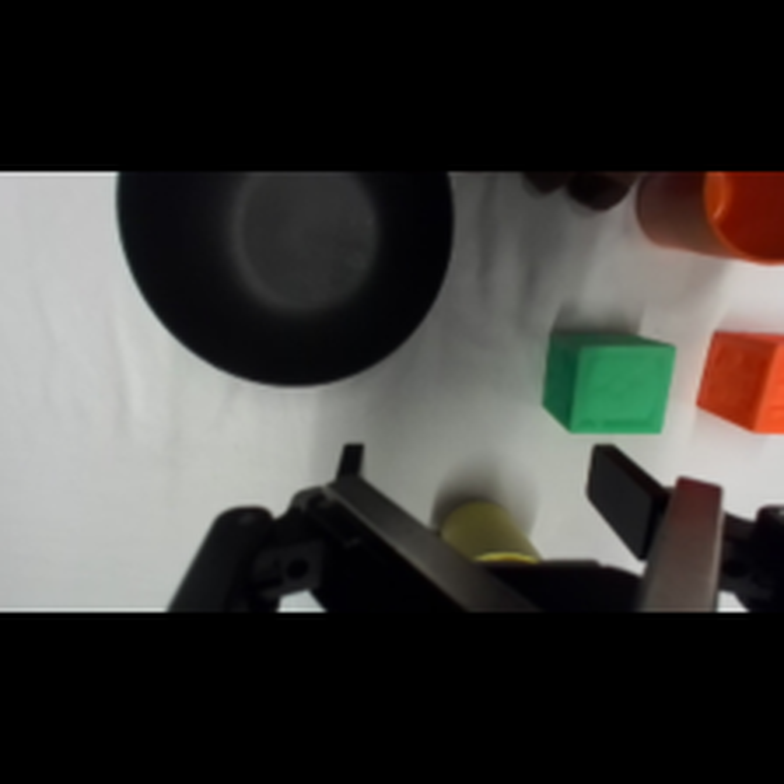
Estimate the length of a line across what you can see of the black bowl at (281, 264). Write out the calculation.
Physical size ~ 16.9 cm
Edges: (134, 278), (442, 278)
Apparent size = 442 - 134 = 308 px
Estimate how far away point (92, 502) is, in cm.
34.0
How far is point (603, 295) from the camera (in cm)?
29.0
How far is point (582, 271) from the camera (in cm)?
28.6
